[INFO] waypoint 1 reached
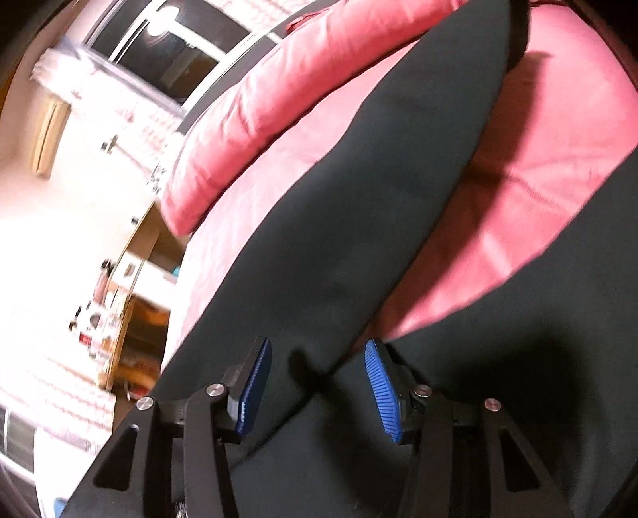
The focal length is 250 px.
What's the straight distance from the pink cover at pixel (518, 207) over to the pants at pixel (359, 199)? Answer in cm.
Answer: A straight line from the pink cover at pixel (518, 207) to the pants at pixel (359, 199) would be 10.4 centimetres long.
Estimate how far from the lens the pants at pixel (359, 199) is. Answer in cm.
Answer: Along the camera's viewing axis, the pants at pixel (359, 199) are 12.7 centimetres out.
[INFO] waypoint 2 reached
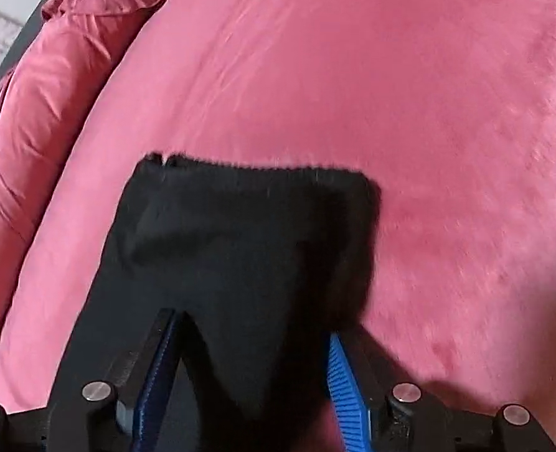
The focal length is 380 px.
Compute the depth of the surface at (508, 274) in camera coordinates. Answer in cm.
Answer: The camera sees the surface at (508, 274) at a depth of 9.4 centimetres.
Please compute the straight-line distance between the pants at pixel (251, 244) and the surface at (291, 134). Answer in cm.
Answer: The direct distance between the pants at pixel (251, 244) and the surface at (291, 134) works out to 8.3 centimetres.
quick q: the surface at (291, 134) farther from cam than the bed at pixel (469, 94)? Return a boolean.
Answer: True
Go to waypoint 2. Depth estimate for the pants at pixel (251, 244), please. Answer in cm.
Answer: The camera sees the pants at pixel (251, 244) at a depth of 13.1 centimetres.
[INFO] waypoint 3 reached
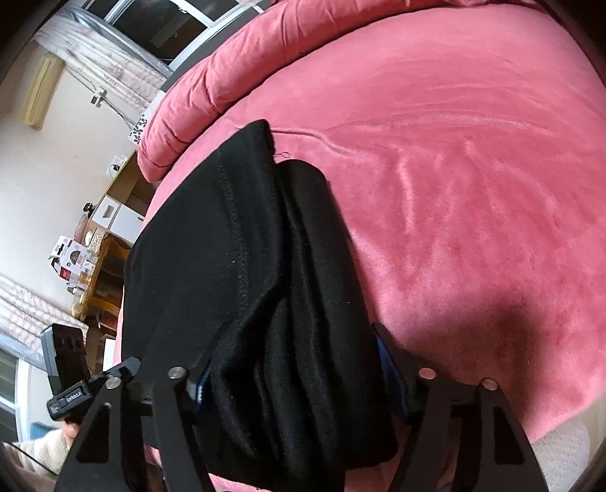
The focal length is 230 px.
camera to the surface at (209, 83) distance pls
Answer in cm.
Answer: The camera is separated from the surface at (209, 83) by 46.9 centimetres.
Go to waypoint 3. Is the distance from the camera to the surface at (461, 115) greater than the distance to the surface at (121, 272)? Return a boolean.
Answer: False
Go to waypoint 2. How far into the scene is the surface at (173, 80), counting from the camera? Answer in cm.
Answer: Seen from the camera, the surface at (173, 80) lies at a depth of 36.3 centimetres.
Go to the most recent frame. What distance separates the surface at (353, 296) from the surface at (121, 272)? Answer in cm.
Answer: The straight-line distance between the surface at (353, 296) and the surface at (121, 272) is 190.1 centimetres.
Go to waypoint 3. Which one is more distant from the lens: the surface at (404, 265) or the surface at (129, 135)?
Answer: Checking the surface at (404, 265) against the surface at (129, 135), the farther from the camera turns out to be the surface at (129, 135).
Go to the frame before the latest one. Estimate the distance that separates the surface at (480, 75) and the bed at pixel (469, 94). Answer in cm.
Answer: The distance of the surface at (480, 75) from the bed at pixel (469, 94) is about 1.0 centimetres.
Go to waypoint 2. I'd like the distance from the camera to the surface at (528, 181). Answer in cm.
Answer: The depth of the surface at (528, 181) is 9.8 centimetres.
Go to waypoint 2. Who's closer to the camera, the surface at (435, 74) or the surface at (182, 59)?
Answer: The nearer to the camera, of the surface at (435, 74) and the surface at (182, 59), is the surface at (435, 74).
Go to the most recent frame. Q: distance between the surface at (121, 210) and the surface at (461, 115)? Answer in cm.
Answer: Measured point to point, the surface at (121, 210) and the surface at (461, 115) are 193.0 centimetres apart.
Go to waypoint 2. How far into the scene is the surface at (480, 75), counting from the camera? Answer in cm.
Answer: The camera sees the surface at (480, 75) at a depth of 12.2 centimetres.
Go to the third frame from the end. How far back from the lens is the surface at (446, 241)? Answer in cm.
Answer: The image puts the surface at (446, 241) at a depth of 14.2 centimetres.
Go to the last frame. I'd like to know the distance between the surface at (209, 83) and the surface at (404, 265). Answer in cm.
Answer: The actual distance between the surface at (209, 83) and the surface at (404, 265) is close to 69.5 centimetres.
